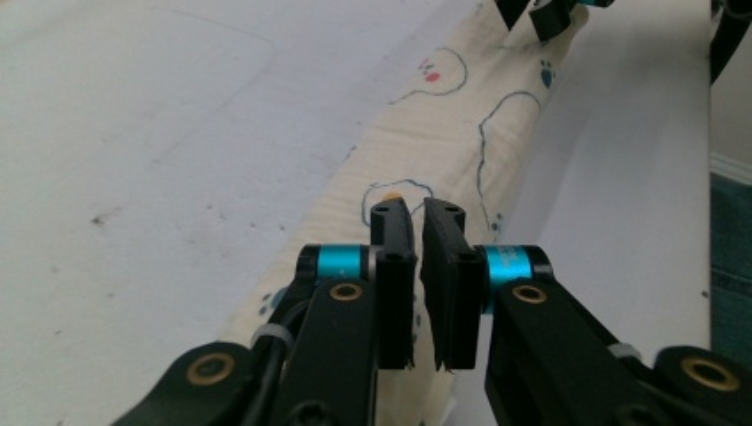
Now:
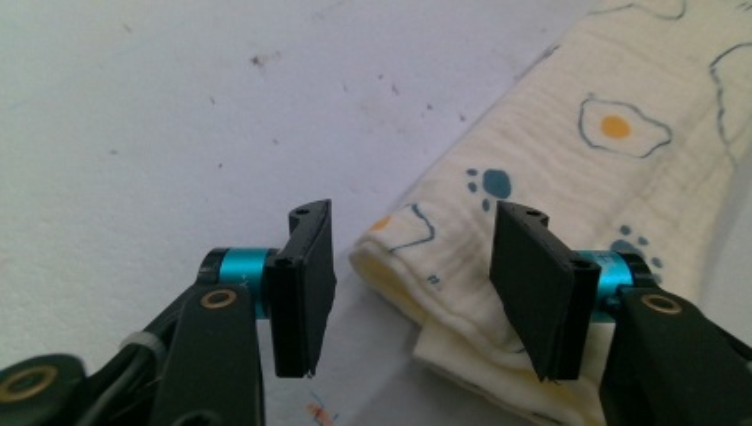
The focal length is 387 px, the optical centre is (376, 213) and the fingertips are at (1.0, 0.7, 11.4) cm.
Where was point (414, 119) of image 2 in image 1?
[237, 241]
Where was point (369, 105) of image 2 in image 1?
[198, 237]
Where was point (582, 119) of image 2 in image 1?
[364, 209]
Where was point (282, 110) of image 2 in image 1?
[119, 263]
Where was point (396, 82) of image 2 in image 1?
[223, 208]
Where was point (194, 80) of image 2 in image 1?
[38, 254]
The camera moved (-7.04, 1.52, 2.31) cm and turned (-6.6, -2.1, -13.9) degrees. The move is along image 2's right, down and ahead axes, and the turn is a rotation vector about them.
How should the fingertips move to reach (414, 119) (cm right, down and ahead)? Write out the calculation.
Match in image 1: (237, 241)
Lens distortion: small
Corrected for the turn = (237, 241) rotated by (6.6, 2.1, 13.9) degrees = (255, 165)
Disparity in x = 255 - 414 = -159 px
Pixels from centre = 255 - 376 = -121 px
Depth = (focal length * move right - pixels from centre * move ahead) / disparity = (387 * (-7.04) - (-121) * 2.31) / (-159) = (-2724.48 - (-279.51)) / (-159) = -2444.97 / (-159) = 15.4 cm
Right of the camera = (x - centre x) * depth / focal length = (414 - 376) * 15.4 / 387 = 1.5 cm
Down from the camera = (y - centre y) * depth / focal length = (119 - 213) * 15.4 / 387 = -3.7 cm
Offset = (right, down, depth) - fingertips = (1.5, -3.7, 15.4) - (1.0, 0.7, 11.4) = (0.5, -4.4, 4.0) cm
Between the fingers? no
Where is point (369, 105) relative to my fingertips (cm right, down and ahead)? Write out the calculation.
Match in image 1: (198, 237)
Lens distortion: small
Corrected for the turn = (198, 237) rotated by (6.6, 2.1, 13.9) degrees = (219, 151)
Disparity in x = 219 - 369 = -150 px
Pixels from centre = 219 - 376 = -157 px
Depth = (focal length * move right - pixels from centre * move ahead) / disparity = (387 * (-7.04) - (-157) * 2.31) / (-150) = (-2724.48 - (-362.67)) / (-150) = -2361.81 / (-150) = 15.7 cm
Right of the camera = (x - centre x) * depth / focal length = (369 - 376) * 15.7 / 387 = -0.3 cm
Down from the camera = (y - centre y) * depth / focal length = (105 - 213) * 15.7 / 387 = -4.4 cm
Offset = (right, down, depth) - fingertips = (-0.3, -4.4, 15.7) - (1.0, 0.7, 11.4) = (-1.3, -5.1, 4.3) cm
Between the fingers? no
